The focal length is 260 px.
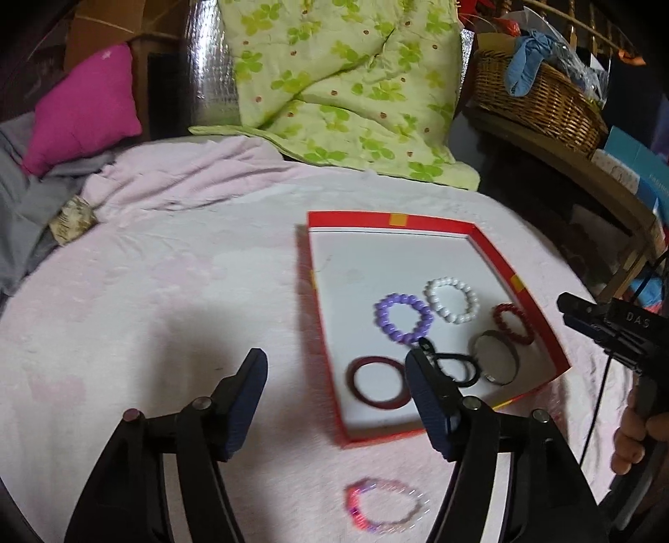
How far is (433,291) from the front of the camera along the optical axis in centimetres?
26.5

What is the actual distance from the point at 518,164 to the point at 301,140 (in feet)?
3.171

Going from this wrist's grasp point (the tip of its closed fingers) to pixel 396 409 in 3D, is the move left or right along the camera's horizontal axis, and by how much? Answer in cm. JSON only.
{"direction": "right", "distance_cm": 4.7}

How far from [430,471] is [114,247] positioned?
0.472m

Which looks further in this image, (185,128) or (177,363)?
(185,128)

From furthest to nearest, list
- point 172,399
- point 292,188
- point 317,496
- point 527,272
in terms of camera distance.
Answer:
1. point 292,188
2. point 527,272
3. point 172,399
4. point 317,496

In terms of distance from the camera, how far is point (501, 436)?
0.061m

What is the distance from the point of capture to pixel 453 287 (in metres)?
0.282

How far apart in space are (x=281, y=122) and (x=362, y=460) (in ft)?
2.727

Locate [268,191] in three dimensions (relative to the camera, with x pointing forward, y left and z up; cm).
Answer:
(44.0, 12.1, 17.5)

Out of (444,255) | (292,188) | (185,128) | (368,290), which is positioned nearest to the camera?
(368,290)

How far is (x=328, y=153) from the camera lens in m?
0.584

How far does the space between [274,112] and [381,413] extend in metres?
0.821

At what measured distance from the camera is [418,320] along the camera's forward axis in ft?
0.784

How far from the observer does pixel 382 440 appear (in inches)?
5.51

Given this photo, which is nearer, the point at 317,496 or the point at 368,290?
the point at 317,496

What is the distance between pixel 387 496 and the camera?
13.2 centimetres

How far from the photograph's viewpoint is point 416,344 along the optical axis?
0.717 feet

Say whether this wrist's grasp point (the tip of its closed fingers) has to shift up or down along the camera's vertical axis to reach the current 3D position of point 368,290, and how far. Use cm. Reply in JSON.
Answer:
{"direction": "up", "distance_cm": 3.1}

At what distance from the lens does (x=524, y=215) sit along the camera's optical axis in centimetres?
80.1

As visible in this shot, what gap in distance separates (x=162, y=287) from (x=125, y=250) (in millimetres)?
132

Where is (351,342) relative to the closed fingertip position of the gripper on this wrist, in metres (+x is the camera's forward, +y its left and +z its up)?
(0.084, -0.015, -0.013)

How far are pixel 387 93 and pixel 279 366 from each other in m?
0.840

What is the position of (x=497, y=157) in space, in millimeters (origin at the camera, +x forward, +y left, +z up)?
(857, -722, 572)

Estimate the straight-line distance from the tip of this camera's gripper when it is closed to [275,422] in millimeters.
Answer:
86

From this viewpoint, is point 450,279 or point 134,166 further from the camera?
point 134,166

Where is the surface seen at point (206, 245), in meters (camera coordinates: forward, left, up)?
(0.293, 0.162, 0.052)
